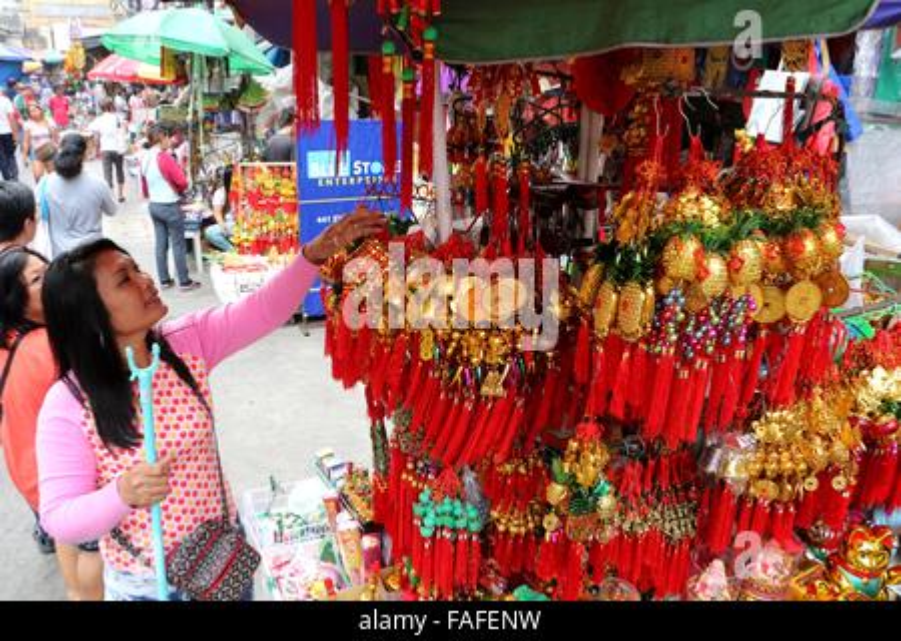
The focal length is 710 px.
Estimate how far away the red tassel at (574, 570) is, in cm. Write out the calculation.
Opposite edges: (574, 541), (572, 600)
Physical size ≈ 15.0 cm
Size in the image = sqrt((574 - 572)^2 + (600 - 541)^2) = 59 px
Depth = focal length * physical size / size in the image = 710 * 15.0 / 59 = 180.5 cm
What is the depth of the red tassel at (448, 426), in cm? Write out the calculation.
Opposite edges: (467, 400), (437, 459)
Physical size ≈ 14.9 cm
Size in the image = sqrt((467 - 437)^2 + (459 - 400)^2) = 66 px
Depth = focal length * physical size / size in the image = 710 * 14.9 / 66 = 160.3 cm
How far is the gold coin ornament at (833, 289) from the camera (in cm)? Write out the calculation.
Opposite edges: (833, 270), (833, 308)
Physical size ≈ 8.5 cm
Size in the image = 308 - 270 = 38 px
Depth = focal length * physical size / size in the image = 710 * 8.5 / 38 = 158.8 cm
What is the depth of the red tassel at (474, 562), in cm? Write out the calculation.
Opposite edges: (476, 533), (472, 591)
Physical size ≈ 14.7 cm
Size in the image = sqrt((476 - 472)^2 + (591 - 533)^2) = 58 px
Depth = focal length * physical size / size in the image = 710 * 14.7 / 58 = 179.9 cm
